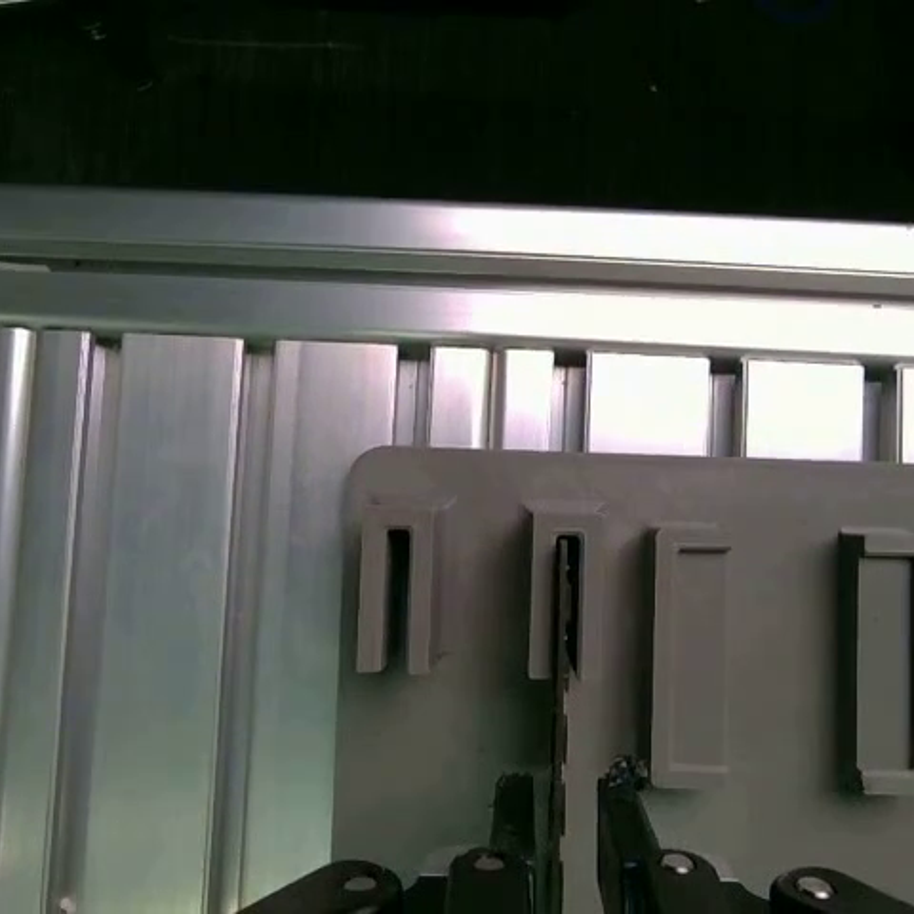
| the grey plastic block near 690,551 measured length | 2.3 inches |
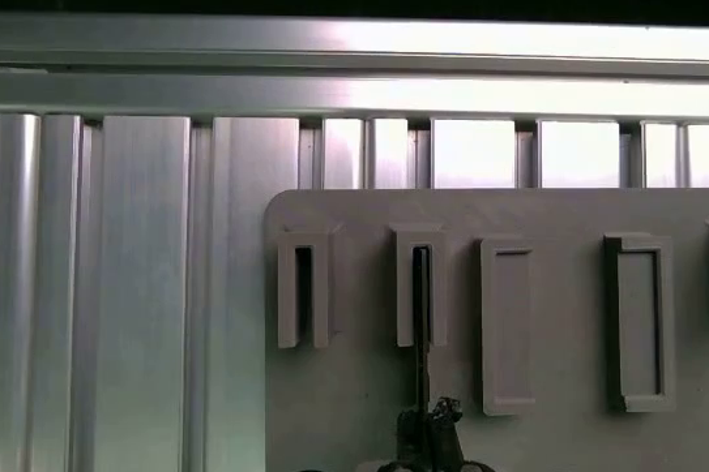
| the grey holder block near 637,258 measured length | 2.3 inches |
